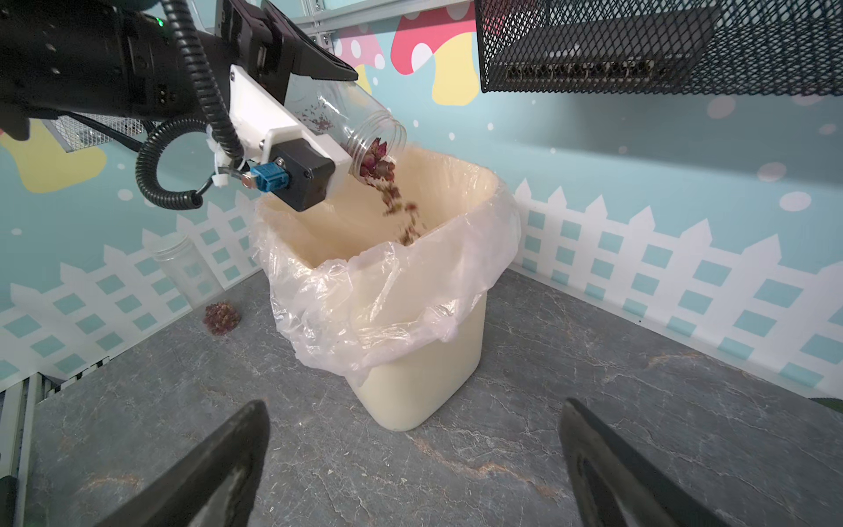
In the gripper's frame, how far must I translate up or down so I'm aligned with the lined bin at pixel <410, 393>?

down: 178 mm

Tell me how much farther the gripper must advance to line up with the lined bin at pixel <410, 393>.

160 mm

